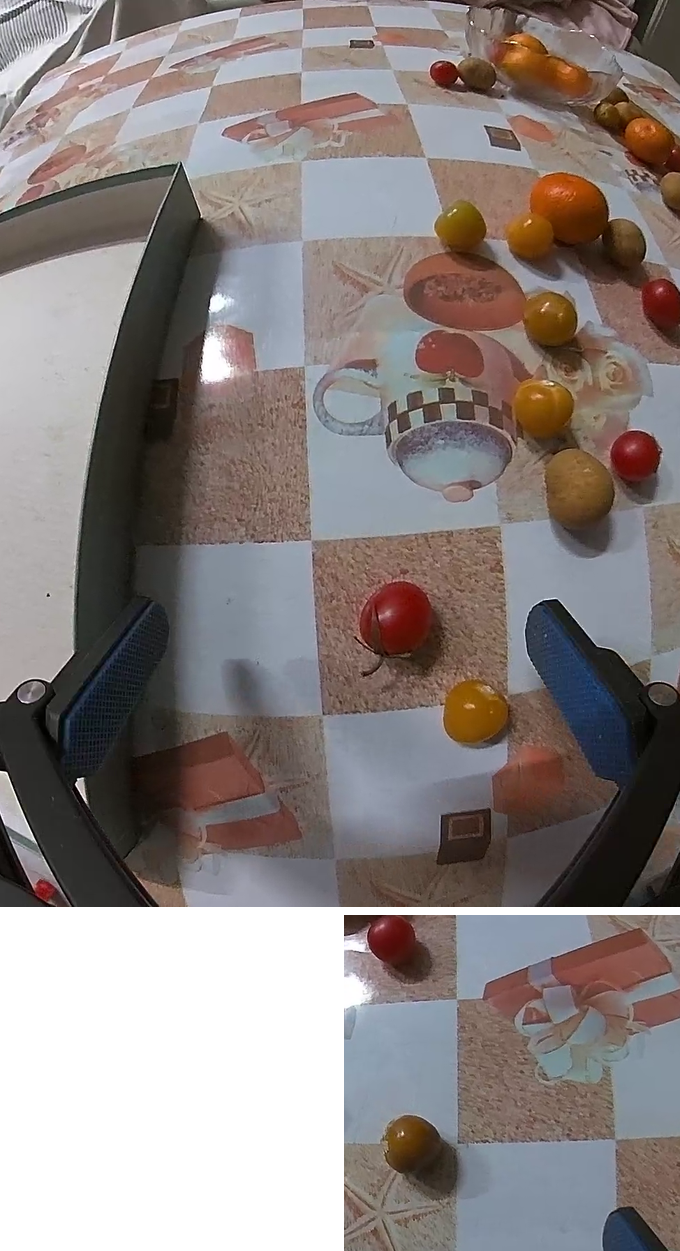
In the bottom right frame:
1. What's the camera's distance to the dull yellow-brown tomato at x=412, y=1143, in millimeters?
140 mm
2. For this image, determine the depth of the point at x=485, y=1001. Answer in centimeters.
17.3 cm
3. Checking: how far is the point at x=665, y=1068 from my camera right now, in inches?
6.7 in
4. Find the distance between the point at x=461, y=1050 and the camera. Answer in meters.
0.167 m
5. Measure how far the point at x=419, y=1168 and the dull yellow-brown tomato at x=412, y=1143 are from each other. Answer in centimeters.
1.1 cm
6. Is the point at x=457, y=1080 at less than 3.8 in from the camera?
no
